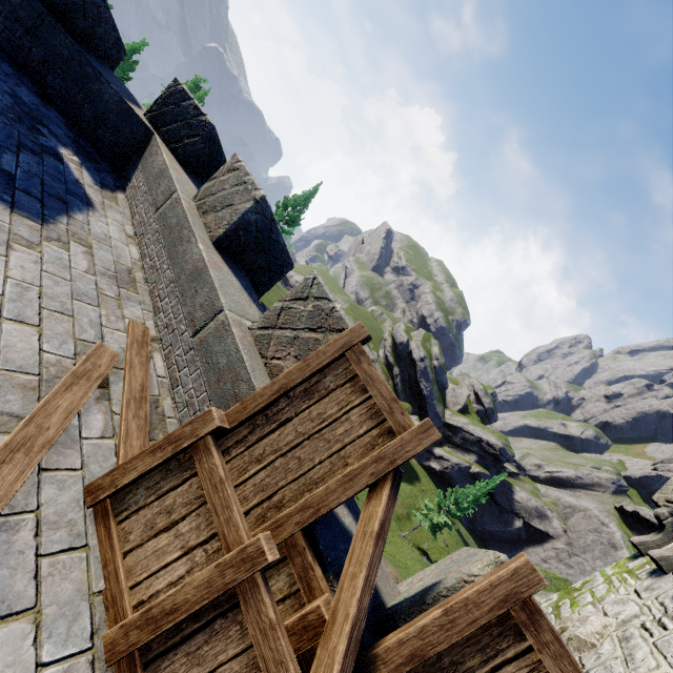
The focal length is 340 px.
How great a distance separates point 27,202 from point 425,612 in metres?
5.62

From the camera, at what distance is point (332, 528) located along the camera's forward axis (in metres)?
2.74

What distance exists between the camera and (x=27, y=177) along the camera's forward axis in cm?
422

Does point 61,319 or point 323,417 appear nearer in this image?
point 323,417

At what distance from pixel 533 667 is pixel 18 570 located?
292 cm

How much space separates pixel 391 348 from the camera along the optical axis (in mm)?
59750

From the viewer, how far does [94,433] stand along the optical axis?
110 inches

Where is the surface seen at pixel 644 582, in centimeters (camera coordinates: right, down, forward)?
(411, 328, 450)

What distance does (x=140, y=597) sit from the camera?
2.13 metres

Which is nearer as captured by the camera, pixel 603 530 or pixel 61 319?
pixel 61 319

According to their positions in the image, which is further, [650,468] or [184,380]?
[650,468]

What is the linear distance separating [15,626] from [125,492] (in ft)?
2.58

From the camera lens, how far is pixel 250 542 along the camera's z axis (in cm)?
206

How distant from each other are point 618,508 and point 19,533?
71.1 meters

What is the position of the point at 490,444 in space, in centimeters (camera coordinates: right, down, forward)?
(2409, 1686, 5262)

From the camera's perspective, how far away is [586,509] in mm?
51938

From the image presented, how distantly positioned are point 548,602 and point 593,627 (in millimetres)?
2024

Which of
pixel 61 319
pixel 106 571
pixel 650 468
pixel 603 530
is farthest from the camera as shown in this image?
pixel 650 468

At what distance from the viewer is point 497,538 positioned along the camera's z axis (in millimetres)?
56188

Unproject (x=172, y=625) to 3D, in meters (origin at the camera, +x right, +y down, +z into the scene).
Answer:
(-0.96, 1.70, 1.98)

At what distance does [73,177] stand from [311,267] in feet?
247

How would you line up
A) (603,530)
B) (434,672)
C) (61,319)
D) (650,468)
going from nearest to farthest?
(434,672), (61,319), (603,530), (650,468)

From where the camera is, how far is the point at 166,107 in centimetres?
636
